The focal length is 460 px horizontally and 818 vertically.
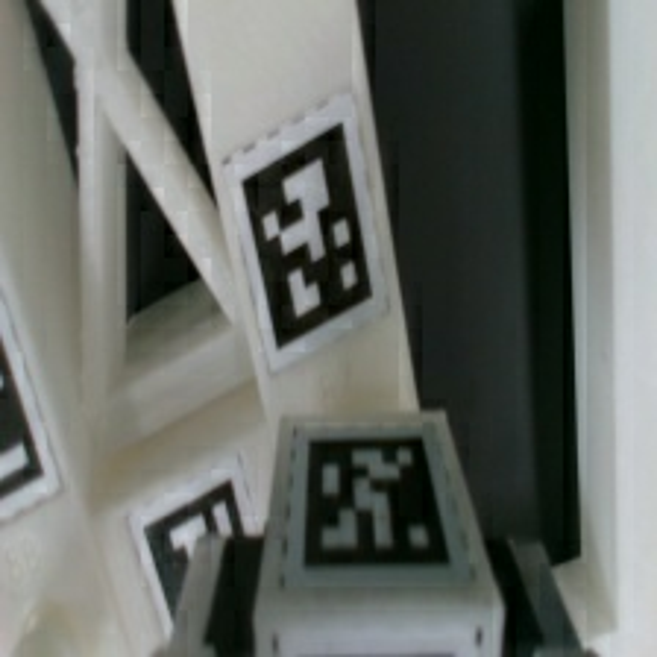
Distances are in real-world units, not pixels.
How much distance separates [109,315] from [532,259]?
6.24 inches

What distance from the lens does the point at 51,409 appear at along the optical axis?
0.321 ft

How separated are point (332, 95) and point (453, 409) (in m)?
0.136

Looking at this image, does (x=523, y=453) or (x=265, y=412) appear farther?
(x=523, y=453)

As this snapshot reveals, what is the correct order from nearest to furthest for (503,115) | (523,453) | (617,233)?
(617,233), (503,115), (523,453)

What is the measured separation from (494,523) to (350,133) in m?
0.162

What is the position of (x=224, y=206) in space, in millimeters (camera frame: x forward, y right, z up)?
(90, -21, 13)

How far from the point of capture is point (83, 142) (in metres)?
0.096

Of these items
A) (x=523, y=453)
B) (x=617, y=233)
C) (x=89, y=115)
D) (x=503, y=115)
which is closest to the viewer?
(x=89, y=115)

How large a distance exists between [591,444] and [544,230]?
0.180ft

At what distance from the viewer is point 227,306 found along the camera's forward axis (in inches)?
4.06

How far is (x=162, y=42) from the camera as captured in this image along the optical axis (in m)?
0.172

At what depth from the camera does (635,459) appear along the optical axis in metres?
0.176

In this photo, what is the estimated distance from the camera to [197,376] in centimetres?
10.6

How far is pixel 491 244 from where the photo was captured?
7.48 inches

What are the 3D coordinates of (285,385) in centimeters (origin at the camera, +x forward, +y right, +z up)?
(9.7, -1.0, -0.7)

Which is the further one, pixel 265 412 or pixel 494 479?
pixel 494 479

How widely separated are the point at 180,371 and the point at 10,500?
3.9 centimetres

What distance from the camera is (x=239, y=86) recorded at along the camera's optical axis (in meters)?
0.086

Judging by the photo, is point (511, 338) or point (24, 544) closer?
point (24, 544)

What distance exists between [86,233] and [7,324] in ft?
0.059

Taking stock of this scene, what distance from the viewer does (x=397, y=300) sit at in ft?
0.310

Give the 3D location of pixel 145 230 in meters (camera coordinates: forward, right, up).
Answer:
(0.185, -0.075, 0.021)
